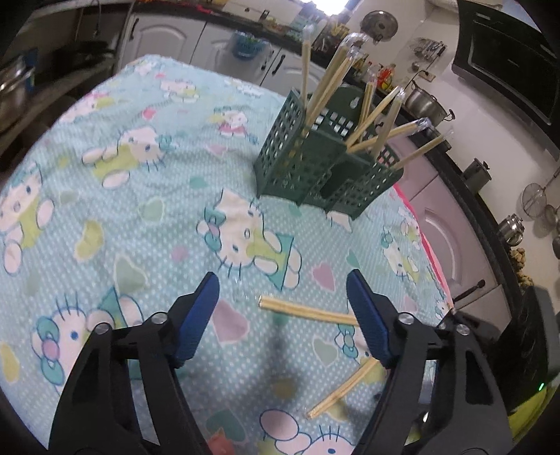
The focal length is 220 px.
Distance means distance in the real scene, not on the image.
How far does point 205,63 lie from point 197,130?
2.988 feet

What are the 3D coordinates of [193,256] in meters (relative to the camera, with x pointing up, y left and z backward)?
(-0.028, 0.073, -0.172)

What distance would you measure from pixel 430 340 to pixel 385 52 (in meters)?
2.026

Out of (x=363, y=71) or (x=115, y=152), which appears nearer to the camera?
(x=115, y=152)

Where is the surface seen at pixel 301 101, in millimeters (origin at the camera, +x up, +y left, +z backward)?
(123, -22, -193)

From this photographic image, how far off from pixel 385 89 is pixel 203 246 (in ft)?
5.192

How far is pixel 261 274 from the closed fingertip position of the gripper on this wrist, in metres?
0.069

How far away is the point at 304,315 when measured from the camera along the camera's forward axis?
0.614 ft

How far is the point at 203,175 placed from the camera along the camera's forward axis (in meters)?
0.233

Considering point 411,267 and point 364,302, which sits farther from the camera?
point 411,267

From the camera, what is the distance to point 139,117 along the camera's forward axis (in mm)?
238

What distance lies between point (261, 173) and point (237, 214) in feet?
0.226

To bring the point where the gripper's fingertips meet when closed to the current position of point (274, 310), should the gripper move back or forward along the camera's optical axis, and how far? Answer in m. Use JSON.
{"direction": "forward", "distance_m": 0.048}

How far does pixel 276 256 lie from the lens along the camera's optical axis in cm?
21.7

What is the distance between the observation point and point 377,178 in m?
0.269

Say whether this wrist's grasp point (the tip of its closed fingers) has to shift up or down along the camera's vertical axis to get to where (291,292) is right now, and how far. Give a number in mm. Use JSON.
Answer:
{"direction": "down", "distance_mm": 31}

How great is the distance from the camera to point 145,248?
0.152m

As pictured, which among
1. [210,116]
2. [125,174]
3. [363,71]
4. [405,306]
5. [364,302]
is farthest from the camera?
[363,71]

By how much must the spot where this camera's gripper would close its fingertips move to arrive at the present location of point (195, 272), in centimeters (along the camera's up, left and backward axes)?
(-0.5, 6.9, -3.4)

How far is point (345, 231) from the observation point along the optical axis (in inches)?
11.94

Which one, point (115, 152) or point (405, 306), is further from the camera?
point (405, 306)

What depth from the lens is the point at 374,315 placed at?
0.079 m

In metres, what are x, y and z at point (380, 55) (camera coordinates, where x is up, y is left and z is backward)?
(1.372, -0.827, -1.223)

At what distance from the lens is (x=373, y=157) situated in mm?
242

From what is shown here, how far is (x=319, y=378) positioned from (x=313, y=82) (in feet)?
4.147

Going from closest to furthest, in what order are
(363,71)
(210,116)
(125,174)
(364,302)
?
(364,302) → (125,174) → (210,116) → (363,71)

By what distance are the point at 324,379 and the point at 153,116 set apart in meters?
0.392
